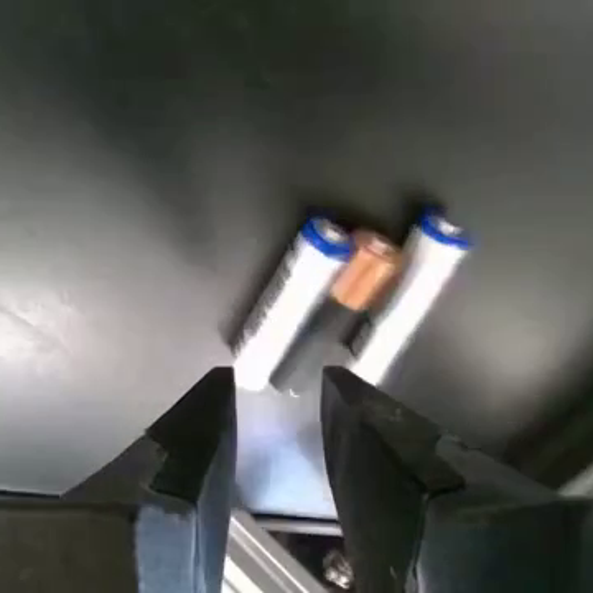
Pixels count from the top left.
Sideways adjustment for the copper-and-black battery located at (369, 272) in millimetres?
right by 17 mm
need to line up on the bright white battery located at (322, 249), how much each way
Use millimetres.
right by 8 mm, up by 31 mm
